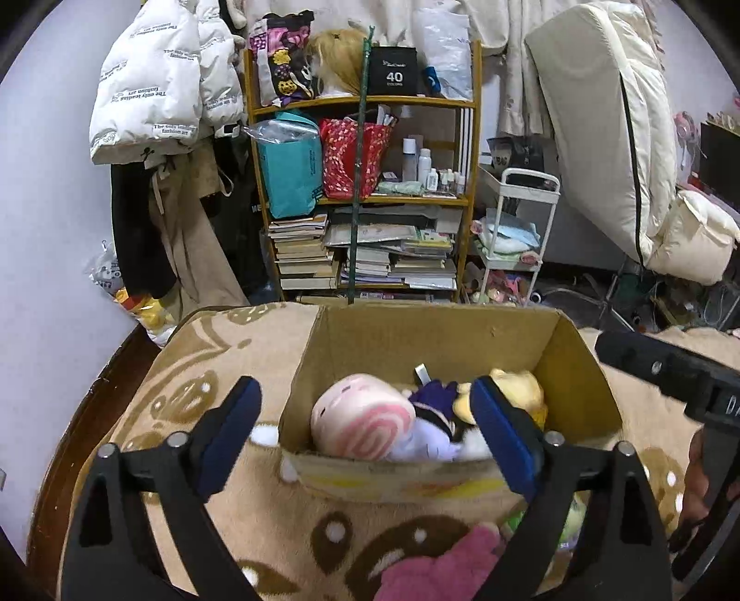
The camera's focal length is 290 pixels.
### Depth reading at the spot at (385, 400) (centimeters)? Answer in a sentence.
The spot at (385, 400) appears at a camera distance of 20.1 cm.

### nearer the camera? the spot at (276, 454) or the spot at (144, 333)
Answer in a sentence.
When the spot at (276, 454) and the spot at (144, 333) are compared by distance to the camera, the closer is the spot at (276, 454).

### Checking: how far is the spot at (433, 274) from my camera right now (centimeters)? Answer in a sentence.
Looking through the camera, the spot at (433, 274) is about 103.0 cm away.

### Range to the spot at (213, 450) (centimeters)? Answer in a sentence.
The distance between the lens and the spot at (213, 450) is 6.7 cm.

### how far apart the spot at (385, 400) and the spot at (433, 274)
Use centimeters. Answer in a sentence.
The estimated distance from the spot at (433, 274) to the spot at (385, 400) is 87.8 cm.

### which one is more distant the spot at (384, 314) or the spot at (557, 510)
Answer in a sentence.
Between the spot at (384, 314) and the spot at (557, 510), the one lying at greater depth is the spot at (384, 314).

### From the spot at (213, 450), how far is the spot at (144, 333) (centimeters)? Answer in a sentence.
The direct distance between the spot at (213, 450) and the spot at (144, 333) works out to 126.1 cm.

